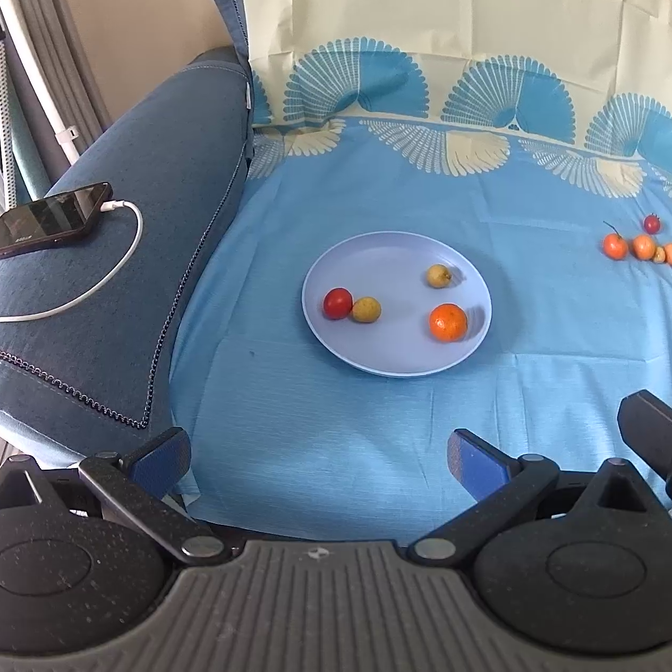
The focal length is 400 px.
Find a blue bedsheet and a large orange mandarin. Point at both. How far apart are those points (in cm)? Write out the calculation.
Blue bedsheet: pixel (307, 445), depth ≈ 33.2 cm
Large orange mandarin: pixel (449, 323), depth ≈ 36.1 cm
Gap across the image ≈ 17.0 cm
Depth gap = 36.1 - 33.2 = 2.9 cm
Total distance = sqrt(gap across the image^2 + depth gap^2) = sqrt(17.0^2 + 2.9^2) = 17.2 cm
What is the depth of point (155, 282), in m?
0.355
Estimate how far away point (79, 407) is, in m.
0.246
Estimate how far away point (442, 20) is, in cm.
47.5
